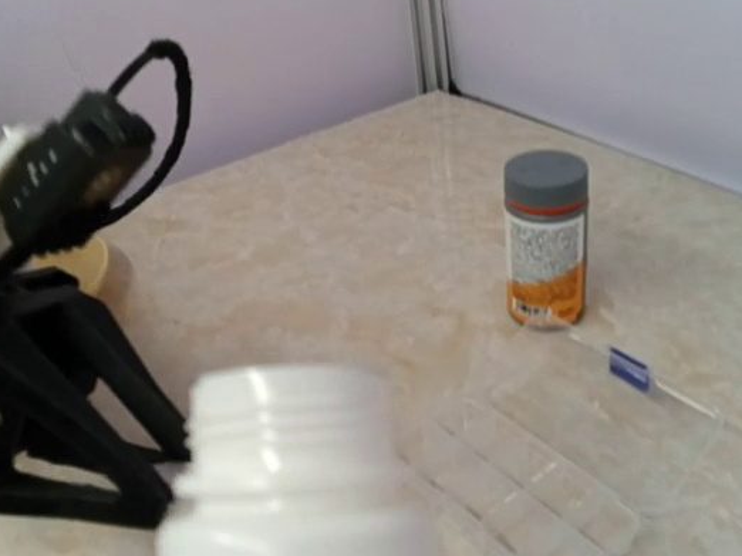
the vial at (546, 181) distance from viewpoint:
41.0 cm.
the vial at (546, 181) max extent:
10.8 cm.
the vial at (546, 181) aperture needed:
4.9 cm.
